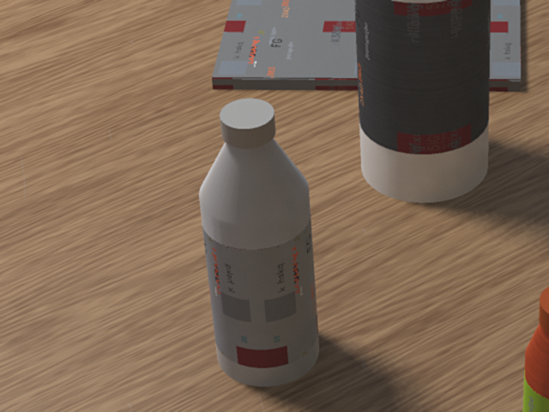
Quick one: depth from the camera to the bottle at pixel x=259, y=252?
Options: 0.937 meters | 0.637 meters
0.937 meters
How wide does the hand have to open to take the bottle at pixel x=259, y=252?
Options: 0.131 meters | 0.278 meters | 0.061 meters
0.061 meters
